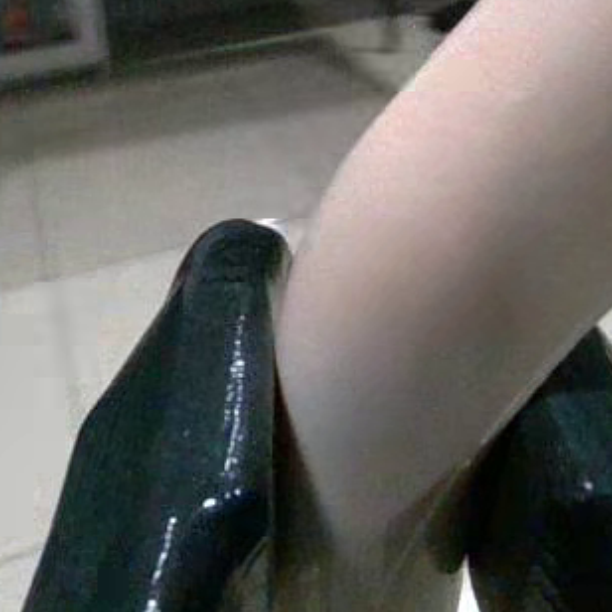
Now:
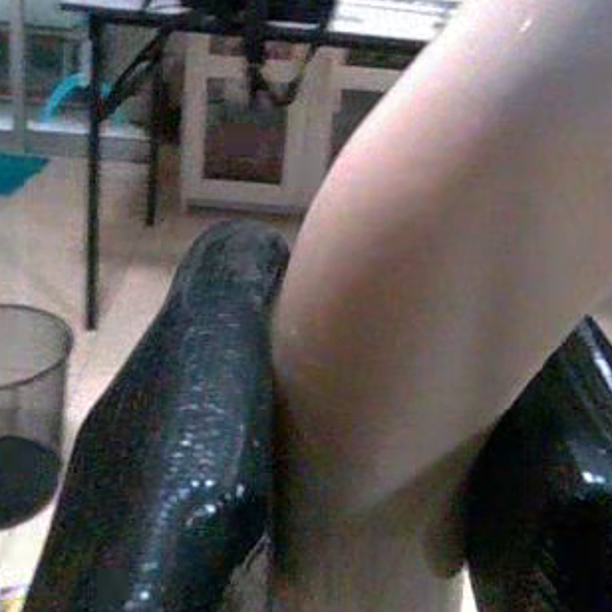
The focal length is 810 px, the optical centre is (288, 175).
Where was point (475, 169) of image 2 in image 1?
moved
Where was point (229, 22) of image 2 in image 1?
out of view
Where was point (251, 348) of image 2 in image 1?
on the gripper
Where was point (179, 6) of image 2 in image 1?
out of view
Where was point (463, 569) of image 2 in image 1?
on the gripper
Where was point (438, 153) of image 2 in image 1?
moved
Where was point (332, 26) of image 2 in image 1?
out of view
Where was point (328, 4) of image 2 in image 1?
out of view
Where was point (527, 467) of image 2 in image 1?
on the gripper
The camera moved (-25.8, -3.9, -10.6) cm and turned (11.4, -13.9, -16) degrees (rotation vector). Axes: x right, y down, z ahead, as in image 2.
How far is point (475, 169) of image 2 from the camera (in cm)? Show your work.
Match in image 1: it moved, so can't triangulate
Estimated depth: about 5.8 cm
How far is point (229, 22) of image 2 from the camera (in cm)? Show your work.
Match in image 1: out of view, so can't triangulate
Estimated depth: about 128.4 cm
